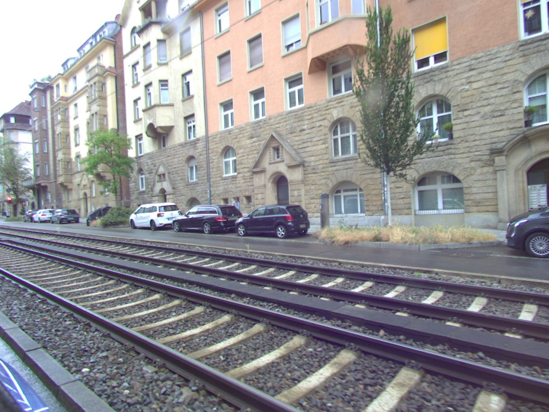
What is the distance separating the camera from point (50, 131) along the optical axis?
5162cm

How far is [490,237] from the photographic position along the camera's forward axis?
10828 mm

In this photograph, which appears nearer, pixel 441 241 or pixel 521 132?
pixel 441 241

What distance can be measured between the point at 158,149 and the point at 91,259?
22.1 meters

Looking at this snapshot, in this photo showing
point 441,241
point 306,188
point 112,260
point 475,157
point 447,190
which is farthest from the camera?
point 306,188

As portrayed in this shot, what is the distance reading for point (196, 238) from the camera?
1723 centimetres

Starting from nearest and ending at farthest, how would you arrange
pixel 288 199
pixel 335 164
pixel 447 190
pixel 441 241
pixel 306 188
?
pixel 441 241 < pixel 447 190 < pixel 335 164 < pixel 306 188 < pixel 288 199

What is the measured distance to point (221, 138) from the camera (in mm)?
24747

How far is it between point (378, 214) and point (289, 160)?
6.33 metres

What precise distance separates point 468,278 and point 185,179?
21190mm

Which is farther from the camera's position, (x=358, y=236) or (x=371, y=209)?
(x=371, y=209)

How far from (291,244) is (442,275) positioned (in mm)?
7019

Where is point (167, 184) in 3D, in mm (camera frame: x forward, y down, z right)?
(29535, -1718, -8910)

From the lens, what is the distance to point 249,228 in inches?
645

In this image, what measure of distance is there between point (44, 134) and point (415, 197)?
54633mm

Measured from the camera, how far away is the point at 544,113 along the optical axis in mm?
12725

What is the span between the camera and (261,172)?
21.8 metres

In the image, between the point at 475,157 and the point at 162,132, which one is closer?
the point at 475,157

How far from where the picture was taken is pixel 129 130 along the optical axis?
3462cm

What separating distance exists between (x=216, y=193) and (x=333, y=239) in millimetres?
14169

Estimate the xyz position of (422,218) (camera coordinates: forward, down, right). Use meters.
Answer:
(15.46, 0.53, 6.69)

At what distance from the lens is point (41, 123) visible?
51769mm

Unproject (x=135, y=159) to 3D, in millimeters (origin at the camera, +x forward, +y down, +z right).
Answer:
(33696, -4327, -13148)
